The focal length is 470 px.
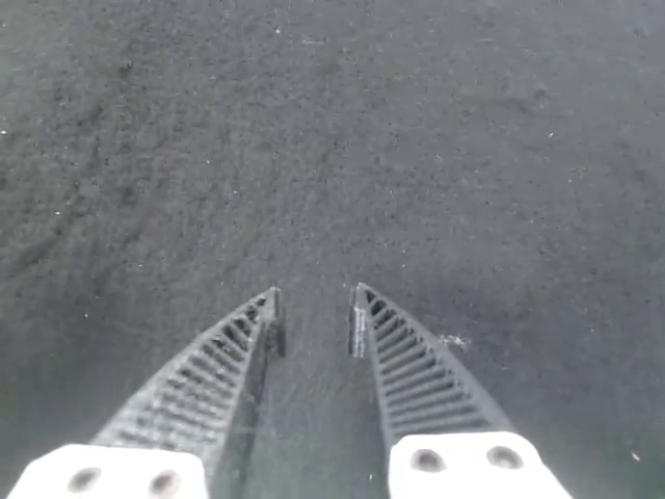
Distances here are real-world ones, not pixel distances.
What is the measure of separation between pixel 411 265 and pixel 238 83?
0.350ft

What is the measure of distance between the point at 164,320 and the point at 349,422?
7.4cm

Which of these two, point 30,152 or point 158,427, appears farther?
point 30,152

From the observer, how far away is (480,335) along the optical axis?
16.5 cm

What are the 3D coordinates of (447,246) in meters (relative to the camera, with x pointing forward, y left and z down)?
(0.176, -0.045, 0.002)

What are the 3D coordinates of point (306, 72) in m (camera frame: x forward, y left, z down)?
(0.203, 0.009, -0.073)

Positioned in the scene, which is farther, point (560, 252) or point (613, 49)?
point (613, 49)

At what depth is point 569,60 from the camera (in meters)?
0.20

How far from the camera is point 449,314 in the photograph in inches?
6.58

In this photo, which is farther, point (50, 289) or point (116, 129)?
point (116, 129)

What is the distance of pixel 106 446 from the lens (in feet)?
0.26

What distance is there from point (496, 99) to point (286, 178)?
0.307 feet

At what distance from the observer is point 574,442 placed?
15.3 cm

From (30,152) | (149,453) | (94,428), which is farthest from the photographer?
(30,152)

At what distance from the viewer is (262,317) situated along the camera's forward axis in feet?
0.39

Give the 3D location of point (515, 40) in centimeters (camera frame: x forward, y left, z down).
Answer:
(20.7, -8.3, -8.8)

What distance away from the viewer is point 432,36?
0.682ft

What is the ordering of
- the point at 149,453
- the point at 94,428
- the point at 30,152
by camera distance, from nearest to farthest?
1. the point at 149,453
2. the point at 94,428
3. the point at 30,152

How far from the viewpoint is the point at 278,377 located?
16.1 cm

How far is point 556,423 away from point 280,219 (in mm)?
118

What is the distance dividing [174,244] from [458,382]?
0.398 ft

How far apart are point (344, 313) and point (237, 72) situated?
4.49 inches

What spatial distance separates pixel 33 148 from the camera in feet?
0.63
